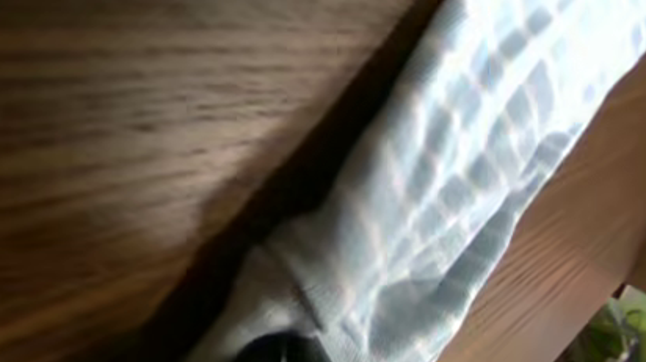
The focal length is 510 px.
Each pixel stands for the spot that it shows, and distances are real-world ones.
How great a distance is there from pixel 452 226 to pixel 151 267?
7.5 centimetres

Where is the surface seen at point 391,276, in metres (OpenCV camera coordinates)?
(0.015, 0.021, 0.113)

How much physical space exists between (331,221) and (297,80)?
2.7 centimetres

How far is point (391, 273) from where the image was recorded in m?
0.11

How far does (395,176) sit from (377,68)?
2.1 cm

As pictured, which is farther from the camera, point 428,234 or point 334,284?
point 428,234

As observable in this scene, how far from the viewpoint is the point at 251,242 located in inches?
3.34

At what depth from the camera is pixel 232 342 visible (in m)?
0.08

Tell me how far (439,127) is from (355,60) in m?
0.03

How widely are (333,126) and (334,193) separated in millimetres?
13

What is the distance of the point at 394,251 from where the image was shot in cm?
10.6

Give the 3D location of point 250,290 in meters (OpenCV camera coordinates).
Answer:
(-0.012, 0.018, 0.084)

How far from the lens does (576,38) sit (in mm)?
136

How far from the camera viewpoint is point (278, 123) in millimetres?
76

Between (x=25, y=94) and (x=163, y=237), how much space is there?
0.093 feet

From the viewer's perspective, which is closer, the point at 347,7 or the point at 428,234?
the point at 347,7

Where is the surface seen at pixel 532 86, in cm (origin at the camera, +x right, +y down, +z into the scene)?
(5.1, -2.3, 12.7)

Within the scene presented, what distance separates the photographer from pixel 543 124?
0.14 meters

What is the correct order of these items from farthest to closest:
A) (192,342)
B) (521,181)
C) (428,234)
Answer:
(521,181)
(428,234)
(192,342)

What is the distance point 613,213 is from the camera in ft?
1.08

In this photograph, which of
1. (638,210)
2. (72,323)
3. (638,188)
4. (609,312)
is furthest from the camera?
(609,312)

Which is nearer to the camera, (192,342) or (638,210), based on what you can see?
(192,342)

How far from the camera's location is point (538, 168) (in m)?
0.15
